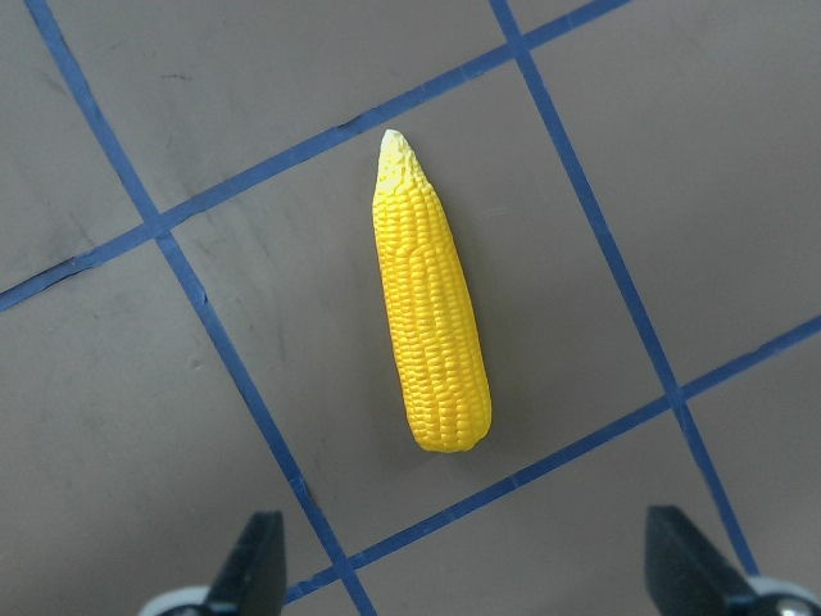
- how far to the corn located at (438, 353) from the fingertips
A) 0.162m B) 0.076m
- A) 0.162m
